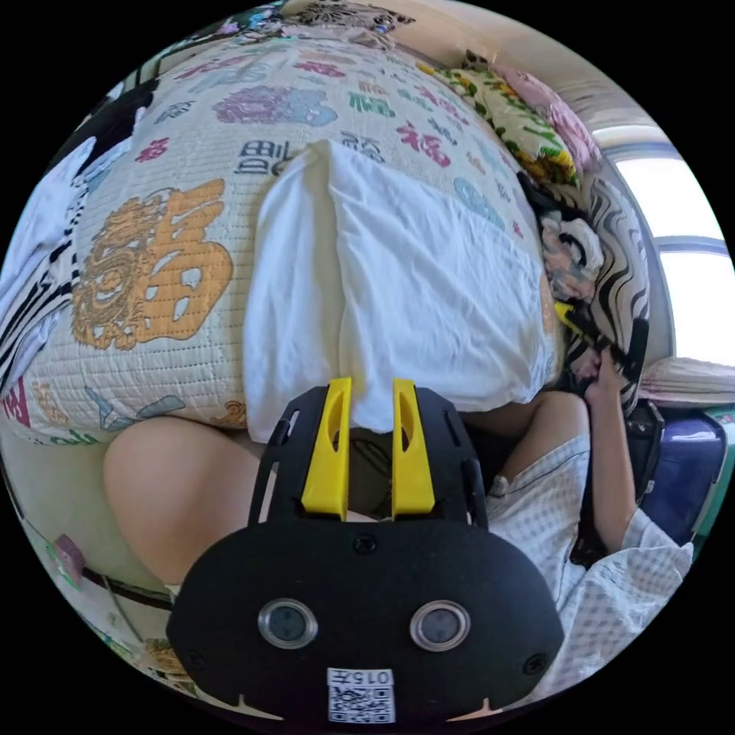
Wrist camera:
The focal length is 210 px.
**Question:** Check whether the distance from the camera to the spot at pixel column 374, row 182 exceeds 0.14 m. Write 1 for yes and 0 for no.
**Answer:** 1

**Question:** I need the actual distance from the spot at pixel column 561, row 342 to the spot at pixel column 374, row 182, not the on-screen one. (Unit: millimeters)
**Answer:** 657 mm.

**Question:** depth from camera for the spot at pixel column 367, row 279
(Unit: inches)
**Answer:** 7.9 in.

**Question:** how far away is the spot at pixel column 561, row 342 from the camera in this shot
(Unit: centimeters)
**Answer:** 49.2 cm.

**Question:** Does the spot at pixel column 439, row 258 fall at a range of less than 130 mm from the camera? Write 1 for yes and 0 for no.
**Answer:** 0

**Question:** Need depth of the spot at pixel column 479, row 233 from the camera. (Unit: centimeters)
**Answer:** 29.5 cm.

